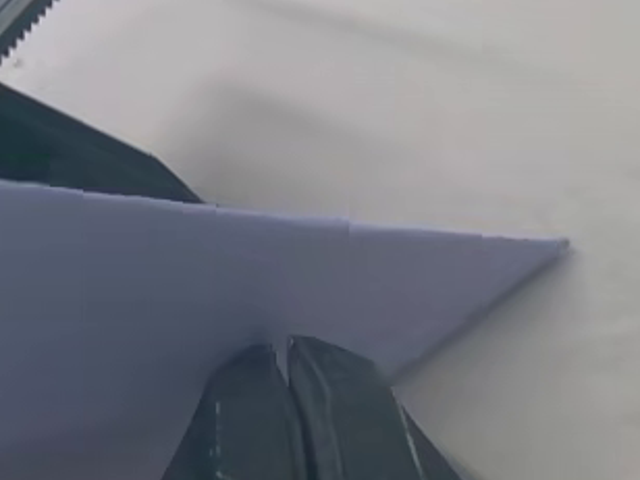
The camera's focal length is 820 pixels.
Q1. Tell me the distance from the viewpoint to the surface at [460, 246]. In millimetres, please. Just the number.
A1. 104

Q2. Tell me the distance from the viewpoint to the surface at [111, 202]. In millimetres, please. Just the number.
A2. 69

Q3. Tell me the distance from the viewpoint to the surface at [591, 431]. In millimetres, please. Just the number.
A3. 107

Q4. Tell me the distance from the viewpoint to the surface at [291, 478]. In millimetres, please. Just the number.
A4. 67

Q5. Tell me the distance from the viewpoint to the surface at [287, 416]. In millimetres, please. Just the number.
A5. 73

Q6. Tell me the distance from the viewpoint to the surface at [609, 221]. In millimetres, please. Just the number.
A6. 128

